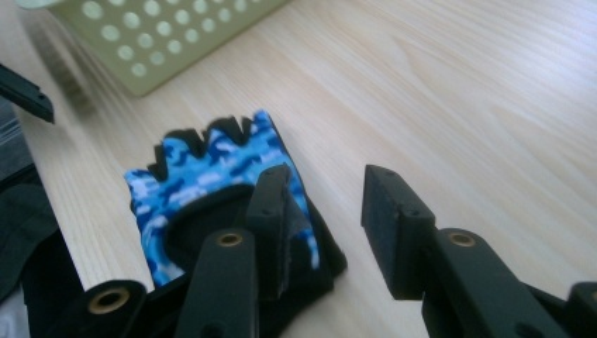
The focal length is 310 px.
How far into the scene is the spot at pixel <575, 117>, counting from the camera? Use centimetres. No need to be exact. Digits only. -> 18
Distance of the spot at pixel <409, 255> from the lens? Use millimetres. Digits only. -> 74
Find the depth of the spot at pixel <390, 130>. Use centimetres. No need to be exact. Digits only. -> 19
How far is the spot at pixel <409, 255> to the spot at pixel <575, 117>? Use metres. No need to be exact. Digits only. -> 0.18
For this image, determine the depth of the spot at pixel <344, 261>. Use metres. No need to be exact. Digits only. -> 0.16
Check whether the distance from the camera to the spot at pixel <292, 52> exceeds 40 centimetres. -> no
